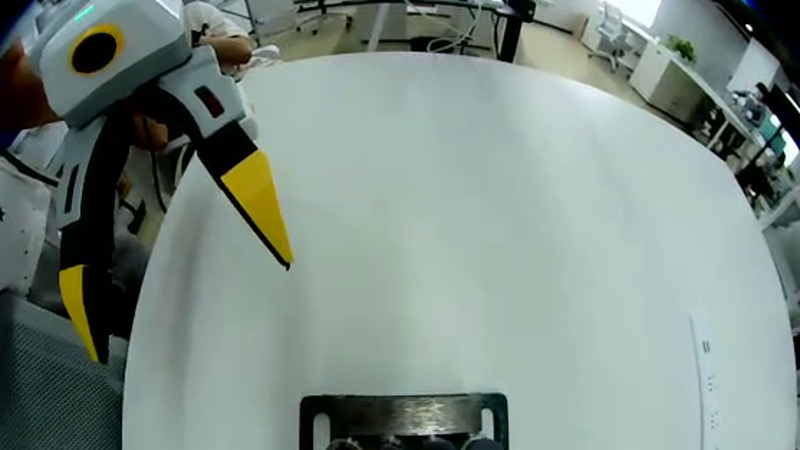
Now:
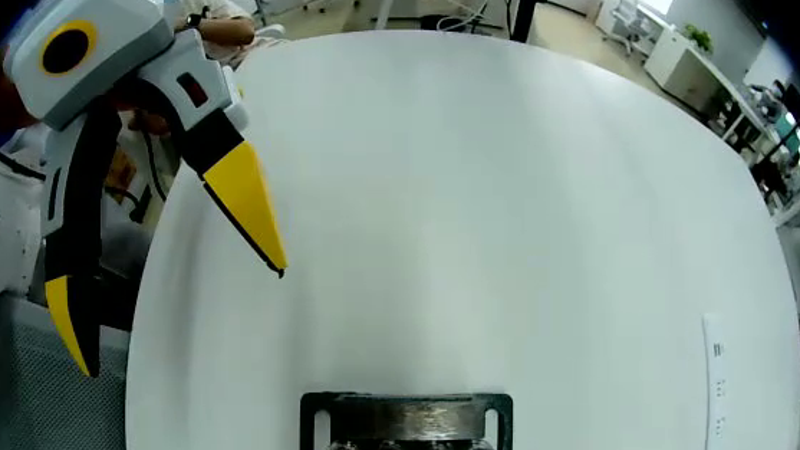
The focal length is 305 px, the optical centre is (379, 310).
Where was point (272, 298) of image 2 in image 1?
[272, 300]
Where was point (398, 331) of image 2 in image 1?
[394, 334]
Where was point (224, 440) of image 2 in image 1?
[222, 443]
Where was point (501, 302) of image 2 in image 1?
[492, 305]
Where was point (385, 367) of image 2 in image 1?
[382, 368]
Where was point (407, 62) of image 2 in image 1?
[400, 82]
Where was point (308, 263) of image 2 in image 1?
[307, 270]
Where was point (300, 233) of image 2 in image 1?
[299, 242]
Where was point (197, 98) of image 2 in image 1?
[214, 110]
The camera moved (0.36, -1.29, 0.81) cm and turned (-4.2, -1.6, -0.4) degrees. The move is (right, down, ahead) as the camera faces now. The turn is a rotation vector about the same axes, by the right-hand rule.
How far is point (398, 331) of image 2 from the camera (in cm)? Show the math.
Match in image 1: (394, 334)
Lens distortion: small
Without the rotation = (394, 334) rotated by (4.2, 1.6, 0.4) degrees = (402, 312)
Shift in y = 312 − 331 = -19 px
Pixels from centre = 312 − 310 = 2 px
Depth = (focal length × move down − pixels from centre × move ahead) / shift = (305 × (-1.29) − 2 × 0.81) / (-19) = (-393.45 − 1.62) / (-19) = -395.07 / (-19) = 20.8 cm
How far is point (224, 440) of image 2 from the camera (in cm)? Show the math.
Match in image 1: (222, 443)
Lens distortion: too large to triangulate
Estimated depth ≈ 18.7 cm
